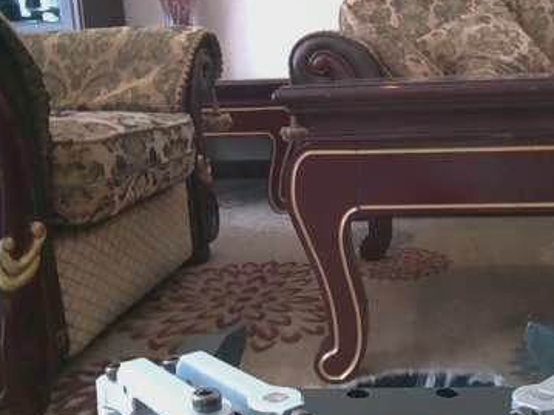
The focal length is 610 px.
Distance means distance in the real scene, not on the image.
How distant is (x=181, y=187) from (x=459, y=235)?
34.70 inches

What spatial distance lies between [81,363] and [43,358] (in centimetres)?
19.5

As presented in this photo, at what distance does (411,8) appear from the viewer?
255.6 cm

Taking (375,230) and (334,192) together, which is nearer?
(334,192)

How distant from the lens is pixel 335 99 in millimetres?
933

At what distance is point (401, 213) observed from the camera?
3.210 ft

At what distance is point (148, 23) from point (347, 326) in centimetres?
253.1

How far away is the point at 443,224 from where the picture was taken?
6.698 feet

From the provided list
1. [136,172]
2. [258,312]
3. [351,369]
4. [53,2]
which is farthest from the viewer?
[53,2]

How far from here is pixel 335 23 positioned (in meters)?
2.891

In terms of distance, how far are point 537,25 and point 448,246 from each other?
125.5 centimetres

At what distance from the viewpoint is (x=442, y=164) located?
37.05 inches

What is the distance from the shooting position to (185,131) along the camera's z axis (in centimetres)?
148.5

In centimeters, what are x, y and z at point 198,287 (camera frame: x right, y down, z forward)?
(-19.8, 20.7, 161.1)

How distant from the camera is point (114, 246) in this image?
1.296 m

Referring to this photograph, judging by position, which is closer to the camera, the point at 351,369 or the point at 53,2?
the point at 351,369

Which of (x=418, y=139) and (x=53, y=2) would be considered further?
(x=53, y=2)

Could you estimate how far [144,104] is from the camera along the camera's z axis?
1.592 meters

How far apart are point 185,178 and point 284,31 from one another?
1.694 metres

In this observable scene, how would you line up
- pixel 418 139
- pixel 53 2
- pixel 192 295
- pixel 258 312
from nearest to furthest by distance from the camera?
pixel 418 139
pixel 258 312
pixel 192 295
pixel 53 2

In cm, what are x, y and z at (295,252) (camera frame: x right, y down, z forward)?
(6.0, 13.6, 185.7)

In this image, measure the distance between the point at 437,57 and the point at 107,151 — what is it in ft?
5.280

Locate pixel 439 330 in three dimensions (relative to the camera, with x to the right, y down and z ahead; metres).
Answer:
(0.337, 0.257, 1.237)
